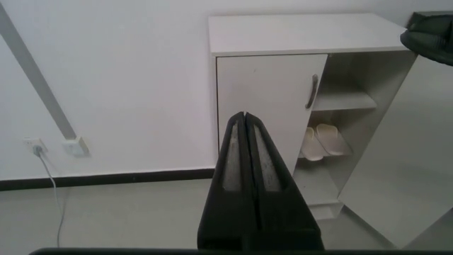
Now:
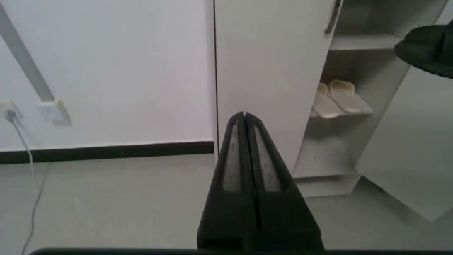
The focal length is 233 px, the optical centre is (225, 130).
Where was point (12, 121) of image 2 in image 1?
[39, 155]
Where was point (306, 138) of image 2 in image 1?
[297, 169]
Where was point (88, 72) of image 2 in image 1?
[107, 116]
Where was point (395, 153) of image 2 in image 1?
[370, 190]
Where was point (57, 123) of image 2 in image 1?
[78, 156]
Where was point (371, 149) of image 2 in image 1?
[351, 184]
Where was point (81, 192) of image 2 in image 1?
[99, 216]
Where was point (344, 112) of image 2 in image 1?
[328, 154]
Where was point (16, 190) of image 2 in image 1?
[42, 213]
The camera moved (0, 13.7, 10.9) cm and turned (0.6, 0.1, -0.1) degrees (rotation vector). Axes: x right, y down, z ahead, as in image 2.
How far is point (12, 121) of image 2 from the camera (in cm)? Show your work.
In image 1: (39, 155)
Lens distortion: small
Corrected for the turn = (39, 155) rotated by (-0.6, -0.1, 0.1) degrees = (38, 157)
Parallax in y = 157 - 121 = 36 px
Pixels from centre = 157 - 130 = 27 px
Depth = (focal length × move down - pixels from centre × move ahead) / parallax = (233 × 13.7 - 27 × 10.9) / 36 = (3192.1 - 294.3) / 36 = 2897.8 / 36 = 80.5 cm
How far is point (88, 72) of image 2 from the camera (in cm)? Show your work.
In image 1: (107, 116)
Lens distortion: small
Corrected for the turn = (107, 116) rotated by (-0.6, -0.1, 0.1) degrees = (107, 118)
Parallax in y = 118 - 72 = 46 px
Pixels from centre = 118 - 130 = -12 px
Depth = (focal length × move down - pixels from centre × move ahead) / parallax = (233 × 13.7 - (-12) × 10.9) / 46 = (3192.1 - (-130.8)) / 46 = 3322.9 / 46 = 72.2 cm
